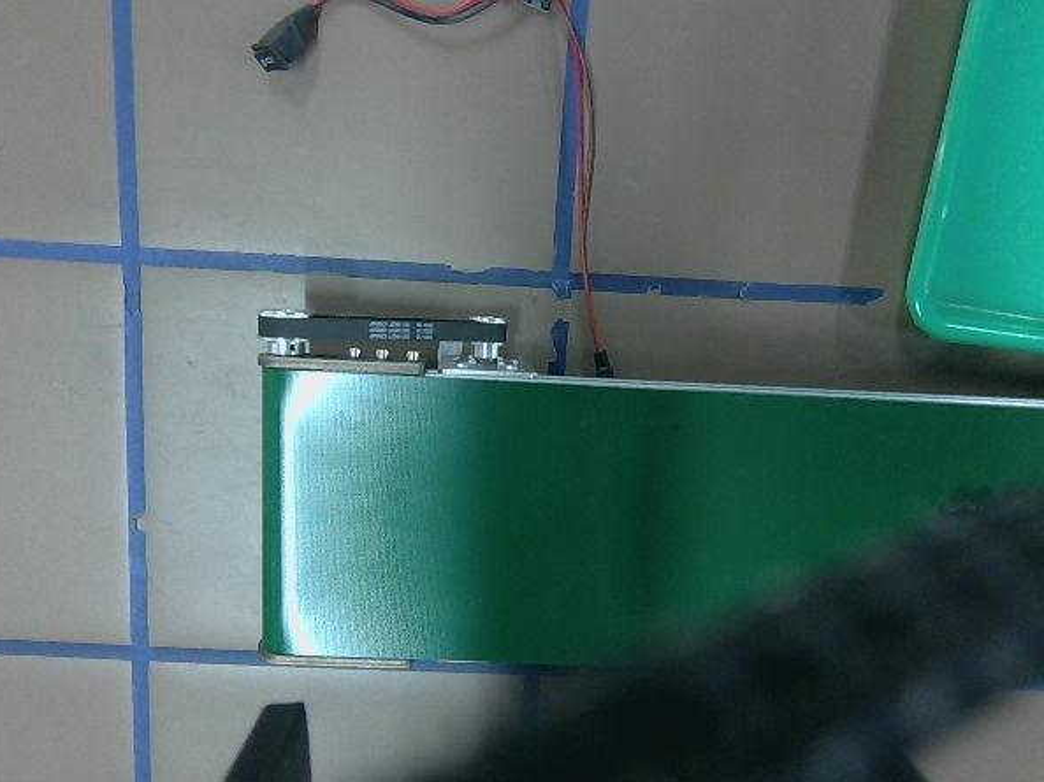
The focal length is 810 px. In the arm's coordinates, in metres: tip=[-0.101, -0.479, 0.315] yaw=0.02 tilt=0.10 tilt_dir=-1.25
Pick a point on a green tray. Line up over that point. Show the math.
Green tray: pixel (976, 285)
Going straight down, the gripper lands at: (496, 441)
Gap right in the image ≈ 0.281 m
Gap up in the image ≈ 0.072 m
Image right, in the arm's axes = (cos(yaw), sin(yaw)) = (cos(0.02), sin(0.02)) = (1.000, 0.020)
Image up, in the arm's axes = (-sin(yaw), cos(yaw)) = (-0.020, 1.000)
Move = gap right × image right + gap up × image up = 0.281 × (1.000, 0.020) + 0.072 × (-0.020, 1.000) = (0.280, 0.078) m
Target = tip + move = (-0.101, -0.479) + (0.280, 0.078) = (0.179, -0.401) m
Distance to move = √(0.280² + 0.078²) = 0.291 m
Lined up to begin with (within 0.02 m)? 0.291 ≥ 0.02, so no
